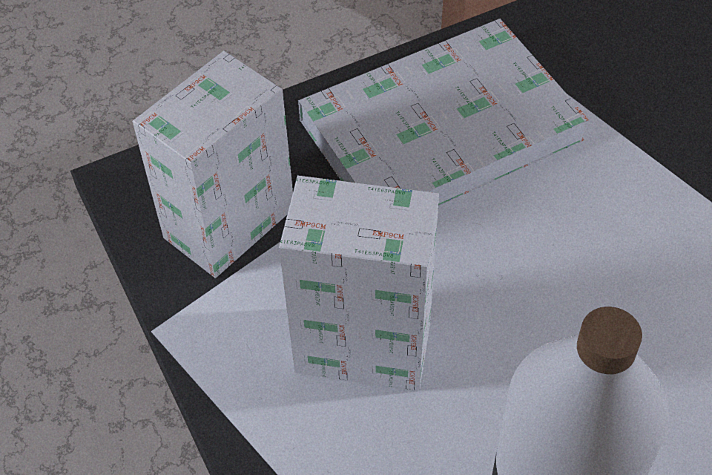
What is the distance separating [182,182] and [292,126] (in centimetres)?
21.0

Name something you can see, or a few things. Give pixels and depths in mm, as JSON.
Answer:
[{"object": "box", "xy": [217, 161], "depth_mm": 859}]

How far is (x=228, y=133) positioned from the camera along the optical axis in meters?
0.849

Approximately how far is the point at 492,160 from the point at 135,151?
0.326 meters

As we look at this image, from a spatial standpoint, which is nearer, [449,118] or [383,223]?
[383,223]

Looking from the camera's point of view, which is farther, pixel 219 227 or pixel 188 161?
pixel 219 227

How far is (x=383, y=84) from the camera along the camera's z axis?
3.421 ft

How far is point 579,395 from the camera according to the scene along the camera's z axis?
0.579m

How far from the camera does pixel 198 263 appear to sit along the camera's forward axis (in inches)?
37.85

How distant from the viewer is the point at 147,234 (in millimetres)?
985

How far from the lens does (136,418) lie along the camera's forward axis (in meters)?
1.928

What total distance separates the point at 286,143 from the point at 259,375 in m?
0.189

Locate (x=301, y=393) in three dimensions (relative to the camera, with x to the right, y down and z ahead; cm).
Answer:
(-4.3, 12.3, 89.1)

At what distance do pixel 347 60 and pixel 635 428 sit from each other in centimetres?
188.9

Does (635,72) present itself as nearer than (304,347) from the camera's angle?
No

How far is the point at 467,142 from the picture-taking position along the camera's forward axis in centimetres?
100.1

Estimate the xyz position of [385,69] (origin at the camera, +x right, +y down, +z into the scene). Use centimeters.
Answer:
(2.7, -15.7, 105.4)

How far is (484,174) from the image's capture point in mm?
998
